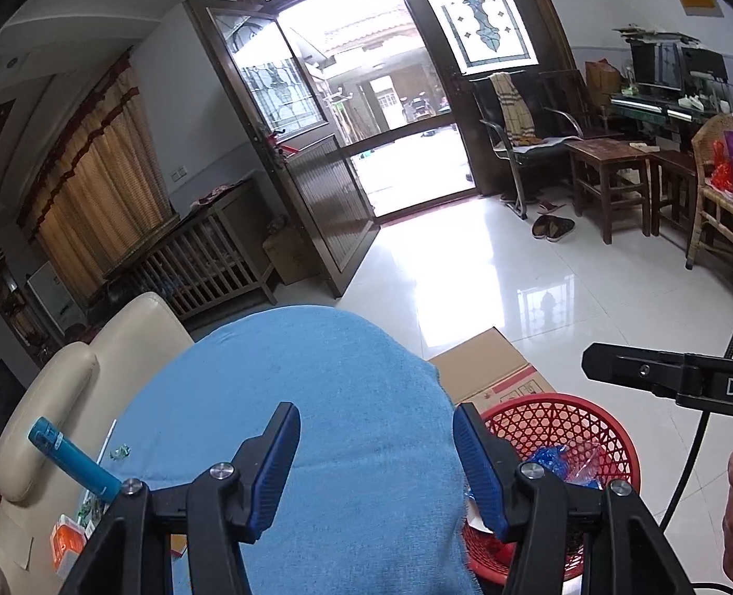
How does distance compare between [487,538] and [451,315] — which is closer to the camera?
[487,538]

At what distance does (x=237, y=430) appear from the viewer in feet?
1.444

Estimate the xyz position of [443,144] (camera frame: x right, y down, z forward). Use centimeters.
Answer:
(63.4, -131.1, 244.4)

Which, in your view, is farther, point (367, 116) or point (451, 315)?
point (367, 116)

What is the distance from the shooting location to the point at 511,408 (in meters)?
0.359

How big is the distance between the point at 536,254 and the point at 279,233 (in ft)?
5.547

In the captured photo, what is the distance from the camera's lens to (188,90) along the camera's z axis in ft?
6.313

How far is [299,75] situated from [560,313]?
2.127 metres

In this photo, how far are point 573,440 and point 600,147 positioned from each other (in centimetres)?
166.2

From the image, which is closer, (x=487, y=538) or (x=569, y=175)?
(x=487, y=538)

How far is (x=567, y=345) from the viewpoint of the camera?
999mm

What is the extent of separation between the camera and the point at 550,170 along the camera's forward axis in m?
2.057

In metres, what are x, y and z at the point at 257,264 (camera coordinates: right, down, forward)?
(-0.763, -0.243, 2.155)

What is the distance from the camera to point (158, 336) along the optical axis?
90.2 centimetres

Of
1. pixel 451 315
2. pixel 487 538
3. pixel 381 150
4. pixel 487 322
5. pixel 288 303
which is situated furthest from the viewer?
pixel 381 150

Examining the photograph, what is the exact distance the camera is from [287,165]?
5.221ft

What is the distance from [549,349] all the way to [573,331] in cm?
13.9

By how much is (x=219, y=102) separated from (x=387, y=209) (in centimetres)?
169.4

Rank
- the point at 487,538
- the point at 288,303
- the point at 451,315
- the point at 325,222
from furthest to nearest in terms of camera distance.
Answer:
the point at 288,303 > the point at 325,222 > the point at 451,315 > the point at 487,538

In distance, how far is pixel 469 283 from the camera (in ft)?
5.089

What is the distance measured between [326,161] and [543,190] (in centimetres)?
160.5

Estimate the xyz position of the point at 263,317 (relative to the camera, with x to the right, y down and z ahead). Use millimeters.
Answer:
(-237, 44, 713)

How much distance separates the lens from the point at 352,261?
209.6 cm
